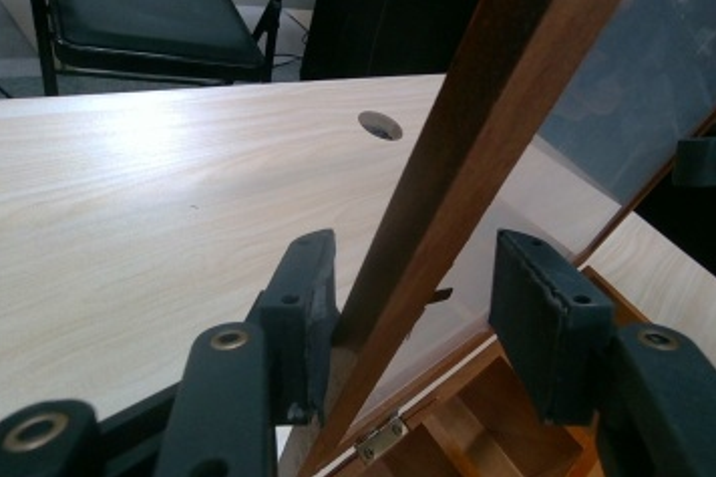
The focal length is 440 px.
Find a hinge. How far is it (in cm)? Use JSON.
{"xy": [385, 435], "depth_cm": 17.5}
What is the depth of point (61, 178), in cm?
26.5
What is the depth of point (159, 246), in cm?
25.8
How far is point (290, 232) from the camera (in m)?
0.30
